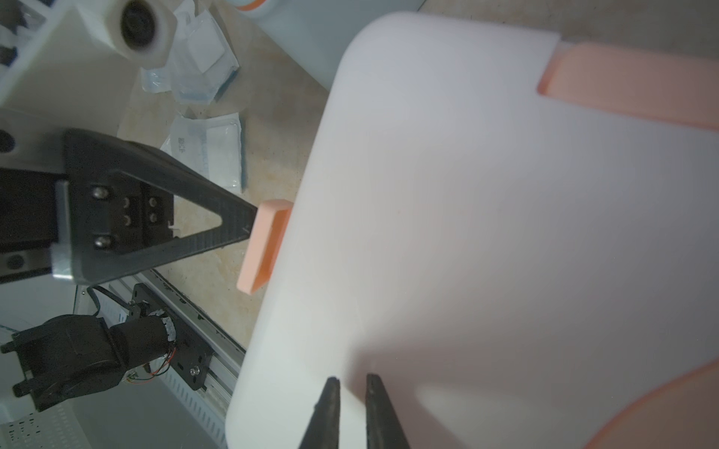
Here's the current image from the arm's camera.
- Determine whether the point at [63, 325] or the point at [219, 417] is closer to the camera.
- the point at [63, 325]
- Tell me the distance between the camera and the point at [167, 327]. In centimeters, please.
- 38.2 cm
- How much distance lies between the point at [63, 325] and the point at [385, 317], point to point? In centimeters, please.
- 40.7 cm
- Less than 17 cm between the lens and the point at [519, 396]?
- yes
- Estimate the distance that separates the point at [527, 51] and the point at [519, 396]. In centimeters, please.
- 9.8 cm
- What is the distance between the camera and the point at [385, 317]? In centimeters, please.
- 9.3 cm
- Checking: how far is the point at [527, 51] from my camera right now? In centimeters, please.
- 7.5 cm
